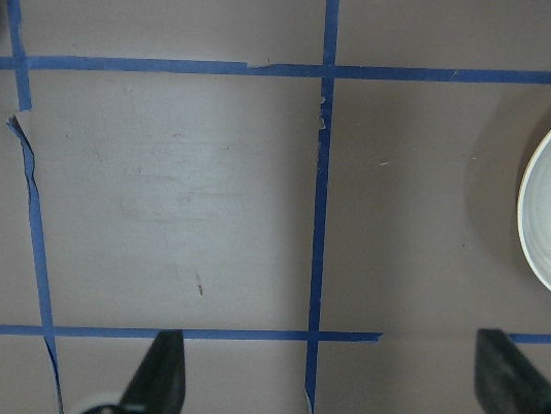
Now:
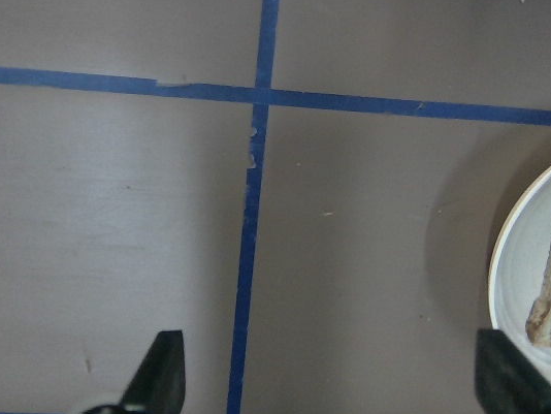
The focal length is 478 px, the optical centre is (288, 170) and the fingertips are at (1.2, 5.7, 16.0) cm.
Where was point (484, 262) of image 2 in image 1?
[513, 199]
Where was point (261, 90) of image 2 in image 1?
[328, 66]
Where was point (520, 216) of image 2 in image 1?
[539, 159]
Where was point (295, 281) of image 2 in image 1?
[359, 219]
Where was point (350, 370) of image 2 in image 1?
[405, 292]
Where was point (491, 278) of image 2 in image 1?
[519, 208]
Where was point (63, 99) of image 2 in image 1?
[178, 81]
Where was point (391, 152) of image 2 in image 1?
[433, 111]
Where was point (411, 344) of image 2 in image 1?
[455, 269]
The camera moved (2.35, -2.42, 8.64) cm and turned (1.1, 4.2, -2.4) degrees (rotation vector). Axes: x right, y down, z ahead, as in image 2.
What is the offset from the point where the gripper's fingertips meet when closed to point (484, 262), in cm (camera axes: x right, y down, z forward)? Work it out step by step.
In image 1: (513, 199)
Lens distortion: small
Without the rotation = (513, 199) rotated by (-1.1, -4.2, 2.4) degrees = (470, 216)
Disparity in y = 216 - 262 = -46 px
Pixels from centre = 216 - 170 = 46 px
Depth = (focal length * move down - pixels from centre * move ahead) / disparity = (478 * (-2.42) - 46 * 8.64) / (-46) = (-1156.76 - 397.44) / (-46) = -1554.2 / (-46) = 33.8 cm
Right of the camera = (x - centre x) * depth / focal length = (484 - 288) * 33.8 / 478 = 13.9 cm
Down from the camera = (y - centre y) * depth / focal length = (262 - 170) * 33.8 / 478 = 6.5 cm
Offset = (right, down, depth) - fingertips = (13.9, 6.5, 33.8) - (1.2, 5.7, 16.0) = (12.7, 0.8, 17.8) cm
Would the fingertips close on that exact spot? no
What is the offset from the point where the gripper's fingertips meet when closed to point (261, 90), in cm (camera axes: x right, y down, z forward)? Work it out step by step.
In image 1: (328, 66)
Lens distortion: small
Without the rotation = (328, 66) rotated by (-1.1, -4.2, 2.4) degrees = (297, 77)
Disparity in x = 297 - 261 = 36 px
Pixels from centre = 297 - 288 = 9 px
Depth = (focal length * move right - pixels from centre * move ahead) / disparity = (478 * 2.35 - 9 * 8.64) / 36 = (1123.3 - 77.76) / 36 = 1045.54 / 36 = 29.0 cm
Right of the camera = (x - centre x) * depth / focal length = (261 - 288) * 29.0 / 478 = -1.6 cm
Down from the camera = (y - centre y) * depth / focal length = (90 - 170) * 29.0 / 478 = -4.9 cm
Offset = (right, down, depth) - fingertips = (-1.6, -4.9, 29.0) - (1.2, 5.7, 16.0) = (-2.8, -10.6, 13.0) cm
Would the fingertips close on that exact spot? no
